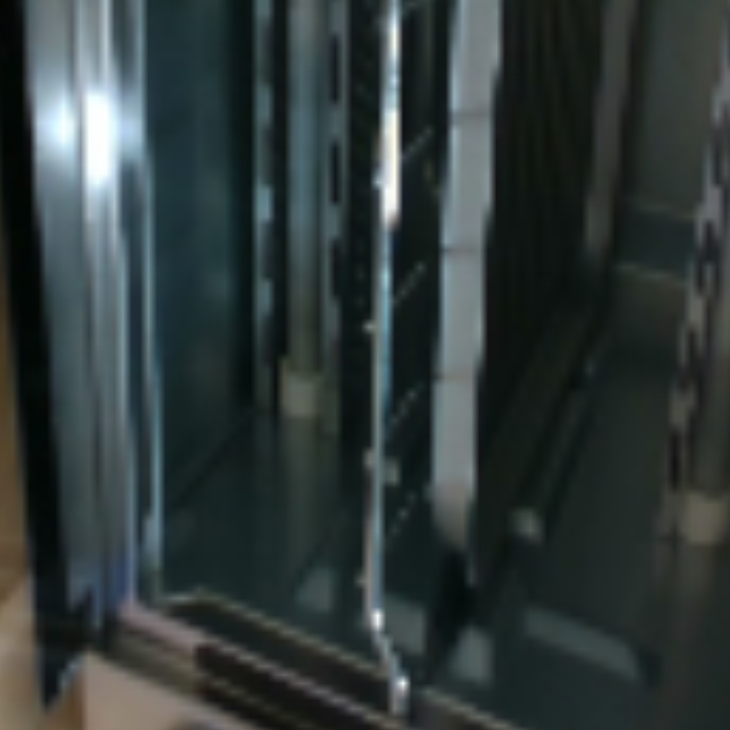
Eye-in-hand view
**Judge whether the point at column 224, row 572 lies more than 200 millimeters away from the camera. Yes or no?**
yes

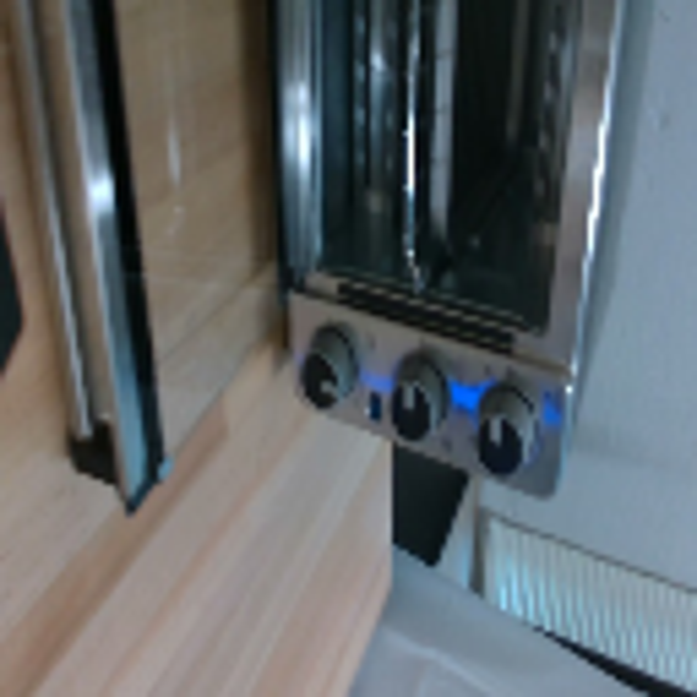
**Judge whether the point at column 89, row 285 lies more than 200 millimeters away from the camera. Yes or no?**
yes

